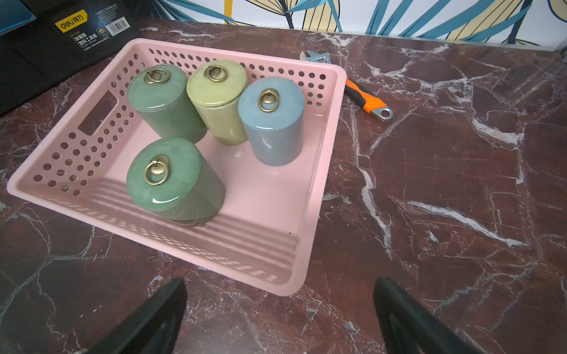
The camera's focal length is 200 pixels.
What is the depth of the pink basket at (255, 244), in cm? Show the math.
Actual size: about 25.7 cm
Opposite edges: (150, 246), (224, 50)
Size in pixels = sqrt((224 - 150)^2 + (246 - 50)^2) = 210 px
Distance = focal length * actual size / size in pixels = 200 * 25.7 / 210 = 24.5 cm
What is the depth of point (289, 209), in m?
0.269
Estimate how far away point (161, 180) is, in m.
0.193
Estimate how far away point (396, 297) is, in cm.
7.9
